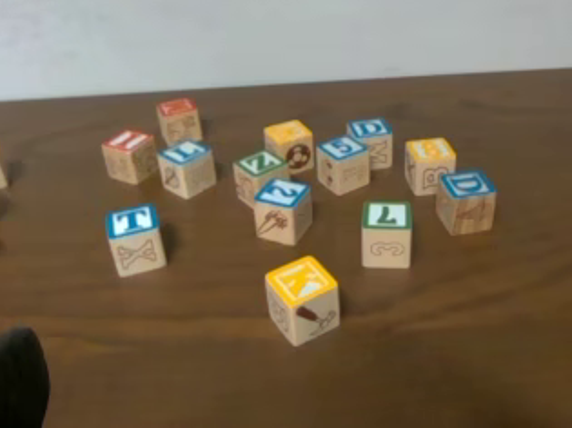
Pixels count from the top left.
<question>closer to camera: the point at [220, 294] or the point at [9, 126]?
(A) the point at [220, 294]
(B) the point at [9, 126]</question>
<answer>A</answer>
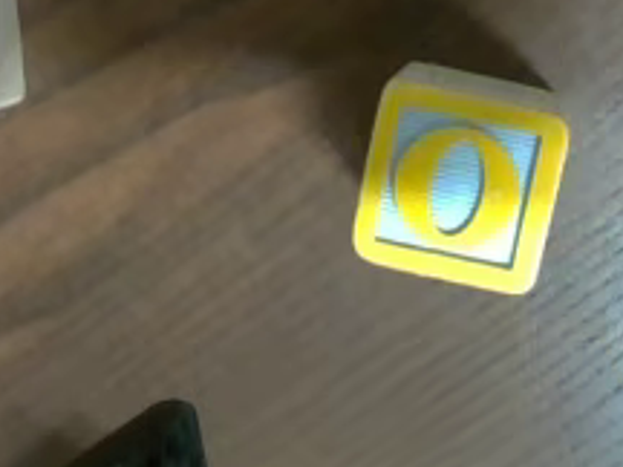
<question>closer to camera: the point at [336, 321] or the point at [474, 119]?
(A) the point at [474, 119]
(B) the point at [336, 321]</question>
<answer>A</answer>
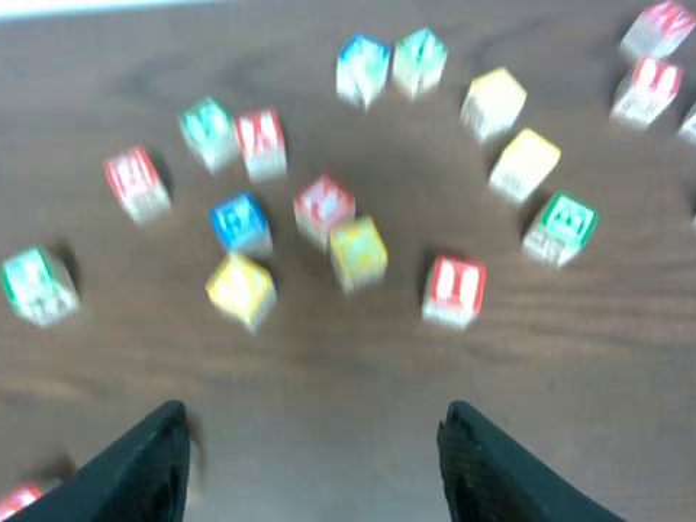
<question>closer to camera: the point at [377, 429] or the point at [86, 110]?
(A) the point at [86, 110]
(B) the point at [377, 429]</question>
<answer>B</answer>
